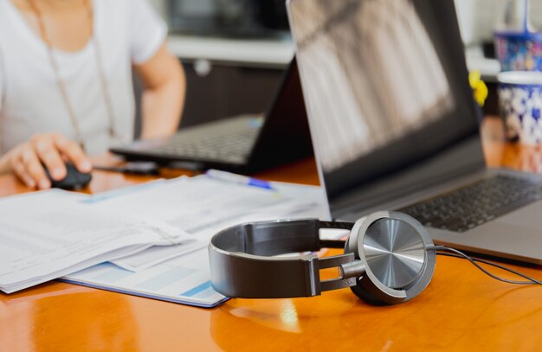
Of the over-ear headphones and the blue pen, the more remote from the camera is the blue pen.
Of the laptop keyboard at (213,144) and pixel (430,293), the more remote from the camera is the laptop keyboard at (213,144).
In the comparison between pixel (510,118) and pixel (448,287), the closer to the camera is pixel (448,287).
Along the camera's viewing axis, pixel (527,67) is 5.6 feet out.
